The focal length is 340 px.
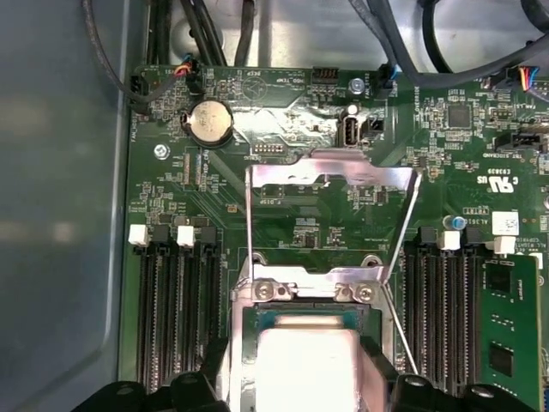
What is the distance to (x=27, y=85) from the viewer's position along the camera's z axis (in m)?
0.099

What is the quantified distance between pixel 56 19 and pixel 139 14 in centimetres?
7.3

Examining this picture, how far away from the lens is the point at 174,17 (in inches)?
7.33

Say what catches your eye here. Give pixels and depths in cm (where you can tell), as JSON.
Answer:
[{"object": "cpu cover", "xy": [330, 172]}, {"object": "green memory module", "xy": [506, 330], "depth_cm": 14.2}, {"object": "coin battery", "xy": [210, 123], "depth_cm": 16.0}]

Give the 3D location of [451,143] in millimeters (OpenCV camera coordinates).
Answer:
(89, -33, 167)

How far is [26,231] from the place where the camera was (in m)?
0.100

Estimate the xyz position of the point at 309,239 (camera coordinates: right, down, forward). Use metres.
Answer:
(0.017, 0.014, 0.163)

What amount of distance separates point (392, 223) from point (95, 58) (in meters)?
0.149

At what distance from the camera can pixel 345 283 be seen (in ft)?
0.510

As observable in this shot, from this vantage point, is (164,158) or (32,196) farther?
(164,158)

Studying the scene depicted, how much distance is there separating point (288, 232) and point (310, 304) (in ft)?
0.114

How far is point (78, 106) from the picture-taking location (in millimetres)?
126

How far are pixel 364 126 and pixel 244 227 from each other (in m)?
0.075

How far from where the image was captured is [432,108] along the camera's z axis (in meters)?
0.168

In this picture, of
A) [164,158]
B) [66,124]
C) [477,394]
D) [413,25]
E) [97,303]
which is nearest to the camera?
[477,394]

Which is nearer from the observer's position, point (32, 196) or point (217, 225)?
point (32, 196)

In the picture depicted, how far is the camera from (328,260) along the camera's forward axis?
16.2 cm

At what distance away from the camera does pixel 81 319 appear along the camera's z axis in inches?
5.14
